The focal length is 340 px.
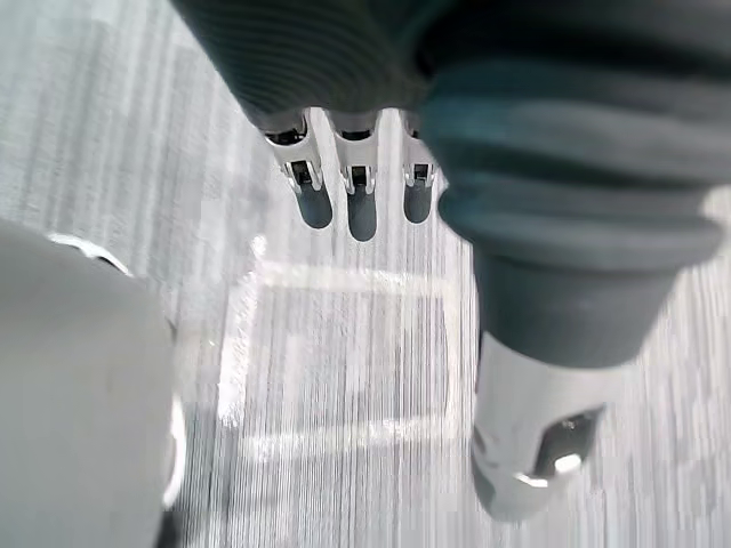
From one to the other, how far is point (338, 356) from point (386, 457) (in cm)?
18.6

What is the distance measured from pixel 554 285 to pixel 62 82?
60.8 centimetres

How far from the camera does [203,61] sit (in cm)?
49.4

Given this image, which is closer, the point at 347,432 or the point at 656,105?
the point at 656,105

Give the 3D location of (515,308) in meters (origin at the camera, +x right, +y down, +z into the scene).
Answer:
(0.026, 0.005, 0.063)

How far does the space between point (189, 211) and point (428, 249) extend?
0.394 m

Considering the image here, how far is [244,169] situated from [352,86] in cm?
48.9

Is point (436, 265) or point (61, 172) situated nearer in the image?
point (61, 172)

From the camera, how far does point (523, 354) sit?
0.066 m

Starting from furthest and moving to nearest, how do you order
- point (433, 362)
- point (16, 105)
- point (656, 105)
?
1. point (433, 362)
2. point (16, 105)
3. point (656, 105)

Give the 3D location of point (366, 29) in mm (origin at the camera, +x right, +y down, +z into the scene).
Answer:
(-1, -39, 53)

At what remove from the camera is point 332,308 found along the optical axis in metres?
0.543

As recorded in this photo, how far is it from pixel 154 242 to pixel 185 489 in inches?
12.44

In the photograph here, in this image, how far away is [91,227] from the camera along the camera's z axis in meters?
0.420

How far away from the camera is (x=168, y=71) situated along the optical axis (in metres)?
0.476

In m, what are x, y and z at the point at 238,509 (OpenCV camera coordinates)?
(-0.183, 0.305, 0.460)

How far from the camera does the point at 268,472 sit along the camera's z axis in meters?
0.481

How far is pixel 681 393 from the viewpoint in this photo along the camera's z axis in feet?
3.306

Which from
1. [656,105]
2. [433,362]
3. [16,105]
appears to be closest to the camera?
[656,105]

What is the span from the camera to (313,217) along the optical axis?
0.163m

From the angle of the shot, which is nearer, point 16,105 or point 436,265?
point 16,105

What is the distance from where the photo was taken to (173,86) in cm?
47.6

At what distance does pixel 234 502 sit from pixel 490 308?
0.529 meters
